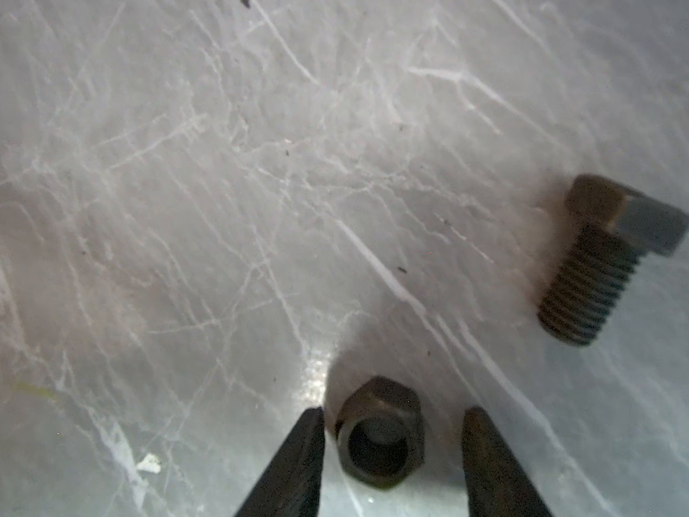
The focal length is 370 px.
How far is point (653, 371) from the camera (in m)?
0.09
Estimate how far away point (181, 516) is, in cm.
11.0
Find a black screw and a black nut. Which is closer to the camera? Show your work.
Black screw: pixel (630, 225), depth ≈ 6.9 cm
Black nut: pixel (380, 437), depth ≈ 9.5 cm
Comparison: 6.9 < 9.5
Closer to the camera: black screw
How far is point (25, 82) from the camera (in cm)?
10.7
